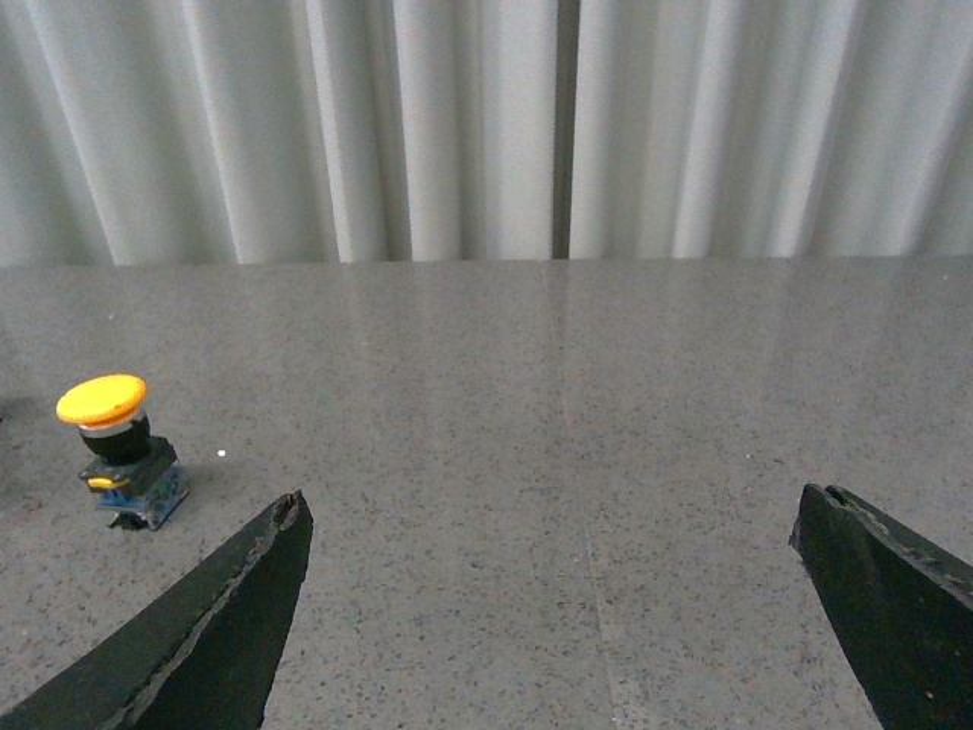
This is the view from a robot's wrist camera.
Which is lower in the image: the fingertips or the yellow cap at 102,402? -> In the image, the fingertips appear lower than the yellow cap at 102,402.
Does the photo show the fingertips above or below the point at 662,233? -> The fingertips appear below the point at 662,233 in the photo.
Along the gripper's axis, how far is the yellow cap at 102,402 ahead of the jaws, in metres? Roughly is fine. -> The yellow cap at 102,402: 0.16 m.
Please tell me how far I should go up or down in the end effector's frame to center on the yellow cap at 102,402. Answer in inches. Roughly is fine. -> Move the gripper 3 in down.
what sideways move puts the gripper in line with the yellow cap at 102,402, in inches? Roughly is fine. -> About 8 in to the left, I think.
